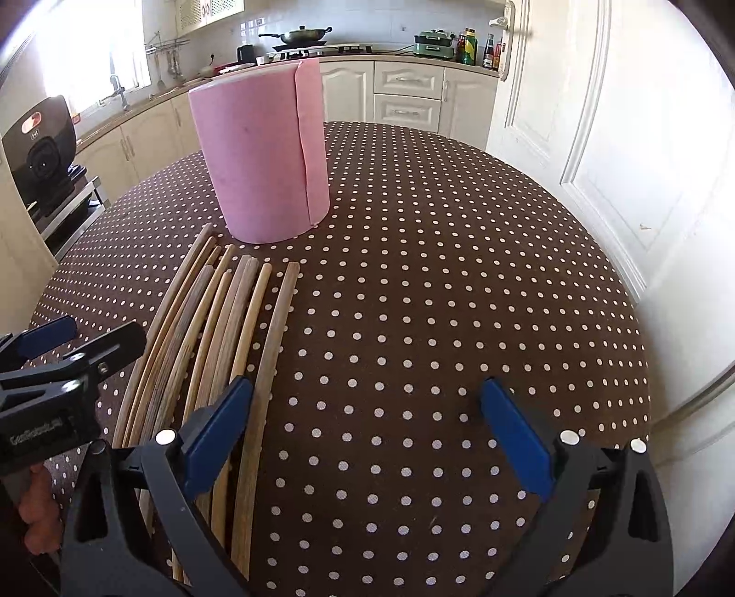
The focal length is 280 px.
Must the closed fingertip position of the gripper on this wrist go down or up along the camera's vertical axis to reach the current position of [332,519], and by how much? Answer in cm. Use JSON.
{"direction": "down", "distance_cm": 4.3}

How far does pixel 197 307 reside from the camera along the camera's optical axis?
13.2cm

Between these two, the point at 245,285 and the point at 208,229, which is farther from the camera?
the point at 208,229

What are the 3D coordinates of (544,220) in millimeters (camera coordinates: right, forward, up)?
(148, 200, 68)

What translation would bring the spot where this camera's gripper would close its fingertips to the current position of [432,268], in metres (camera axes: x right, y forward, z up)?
(0.036, 0.031, 0.055)

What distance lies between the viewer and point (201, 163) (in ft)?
0.925

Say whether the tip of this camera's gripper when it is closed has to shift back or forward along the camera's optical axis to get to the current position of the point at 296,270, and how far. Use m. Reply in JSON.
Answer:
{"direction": "forward", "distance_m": 0.026}

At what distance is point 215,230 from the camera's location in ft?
0.611

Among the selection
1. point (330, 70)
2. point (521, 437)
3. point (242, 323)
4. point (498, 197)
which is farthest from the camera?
point (330, 70)

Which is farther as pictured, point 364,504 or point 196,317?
point 196,317

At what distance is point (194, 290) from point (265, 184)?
7.2 cm

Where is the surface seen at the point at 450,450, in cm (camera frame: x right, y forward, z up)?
(3.2, 9.7, -5.8)

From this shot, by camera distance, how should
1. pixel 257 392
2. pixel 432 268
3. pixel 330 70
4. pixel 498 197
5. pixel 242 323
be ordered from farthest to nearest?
1. pixel 330 70
2. pixel 498 197
3. pixel 432 268
4. pixel 242 323
5. pixel 257 392

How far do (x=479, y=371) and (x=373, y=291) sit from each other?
0.067m

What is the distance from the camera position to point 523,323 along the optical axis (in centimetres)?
13.6

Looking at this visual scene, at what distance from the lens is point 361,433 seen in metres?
0.103

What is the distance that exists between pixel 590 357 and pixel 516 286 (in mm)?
62

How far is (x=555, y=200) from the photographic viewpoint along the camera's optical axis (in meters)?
0.228

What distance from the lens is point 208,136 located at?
119 mm

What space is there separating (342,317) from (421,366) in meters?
0.045

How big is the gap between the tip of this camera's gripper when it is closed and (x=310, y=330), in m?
0.036

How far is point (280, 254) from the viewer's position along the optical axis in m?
0.168

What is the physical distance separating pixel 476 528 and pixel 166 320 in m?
0.175

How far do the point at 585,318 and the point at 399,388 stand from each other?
0.123 meters

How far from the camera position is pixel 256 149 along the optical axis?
0.126 metres

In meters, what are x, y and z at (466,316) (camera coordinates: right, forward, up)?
(0.050, 0.138, -0.008)

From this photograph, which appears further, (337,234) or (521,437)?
(337,234)
